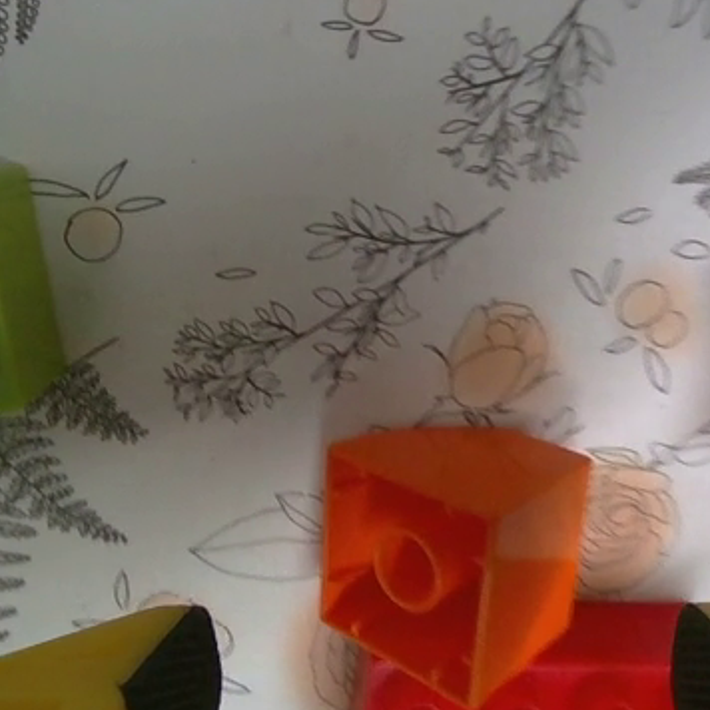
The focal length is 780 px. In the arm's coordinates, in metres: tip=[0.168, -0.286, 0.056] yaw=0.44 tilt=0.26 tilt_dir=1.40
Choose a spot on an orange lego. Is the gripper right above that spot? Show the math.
Orange lego: at (451, 523)
Spot straight below the gripper: (424, 567)
Offset right in the picture ≈ 0.003 m
Offset up in the picture ≈ 0.006 m
Picture right, in the arm's axes = (cos(yaw), sin(yaw)) = (cos(0.44), sin(0.44)) = (0.905, 0.426)
Picture up, in the arm's axes = (-sin(yaw), cos(yaw)) = (-0.426, 0.905)
Move = offset right × picture right + offset up × picture up = 0.003 × (0.905, 0.426) + 0.006 × (-0.426, 0.905) = (0.000, 0.007) m
New position = tip + move = (0.168, -0.286) + (0.000, 0.007) = (0.168, -0.279) m
Length of the move = √(0.000² + 0.007²) = 0.007 m
Lined up (within 0.02 m)? 0.007 < 0.02, so yes
